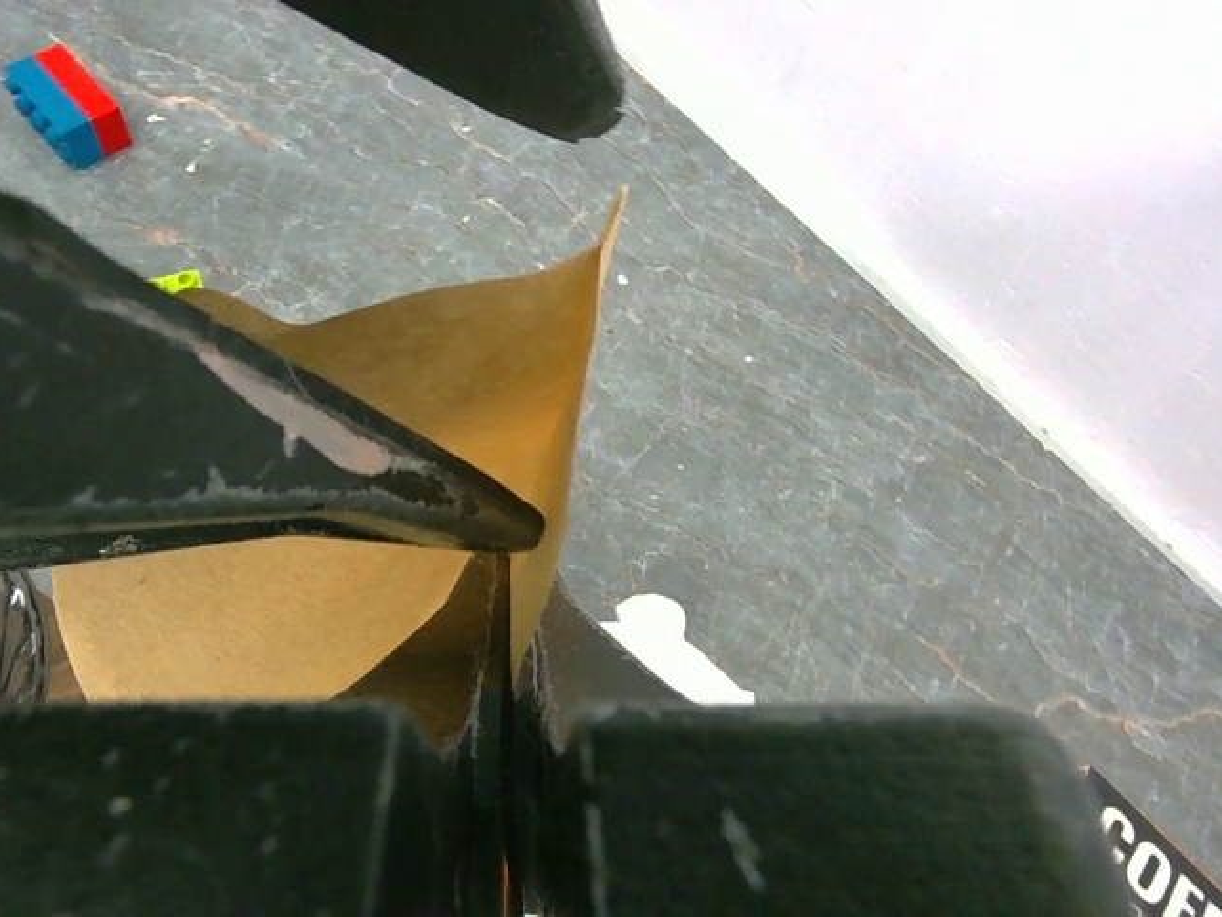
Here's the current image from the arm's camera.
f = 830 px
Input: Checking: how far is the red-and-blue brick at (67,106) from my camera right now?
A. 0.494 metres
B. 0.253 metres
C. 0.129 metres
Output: A
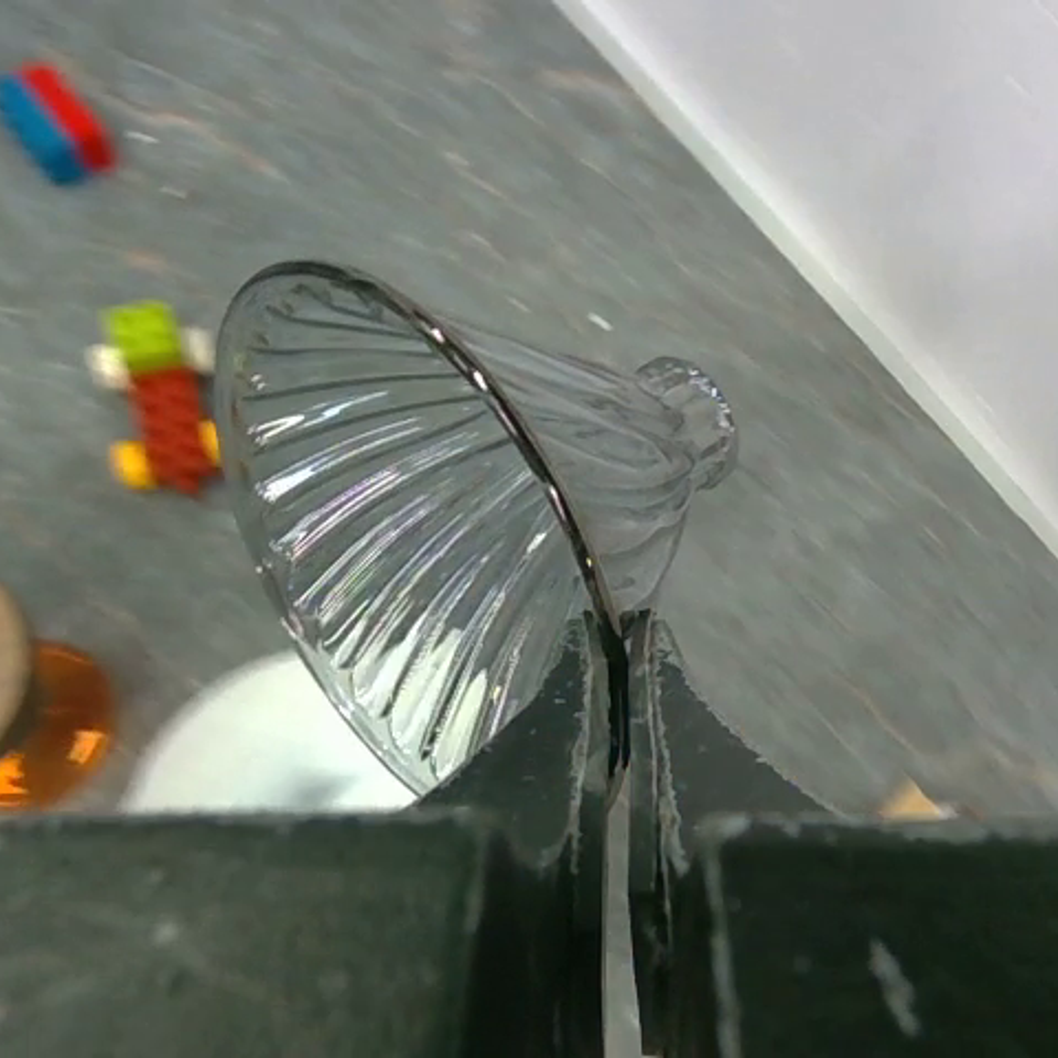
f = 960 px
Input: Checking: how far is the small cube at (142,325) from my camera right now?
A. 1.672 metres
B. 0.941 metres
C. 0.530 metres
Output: C
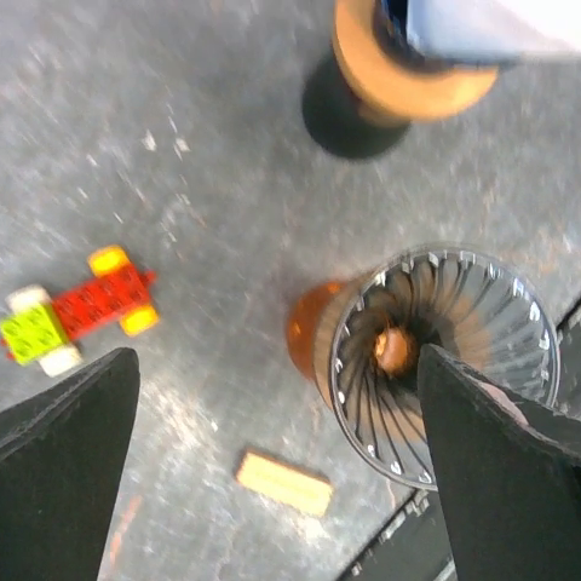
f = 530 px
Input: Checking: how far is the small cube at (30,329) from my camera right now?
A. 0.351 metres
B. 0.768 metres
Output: A
